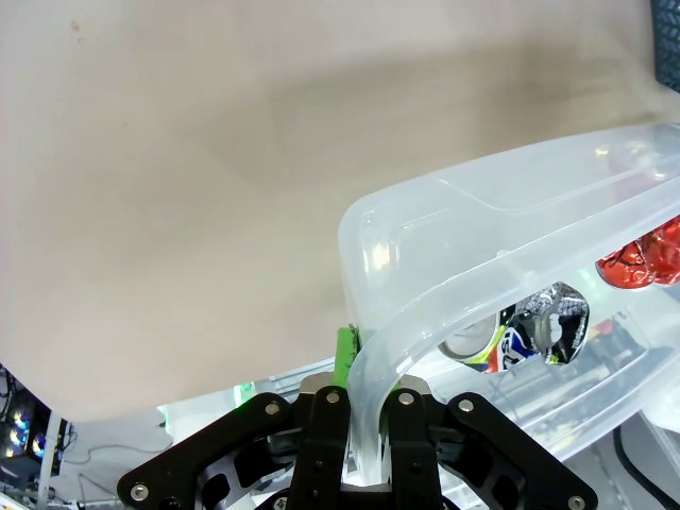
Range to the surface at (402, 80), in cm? 28.0 centimetres
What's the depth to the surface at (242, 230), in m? 0.329 metres
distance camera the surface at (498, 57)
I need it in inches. 11.0 inches
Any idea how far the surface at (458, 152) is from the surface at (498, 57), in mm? 95 millimetres
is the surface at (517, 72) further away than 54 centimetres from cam no
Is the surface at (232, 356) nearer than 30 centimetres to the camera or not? no
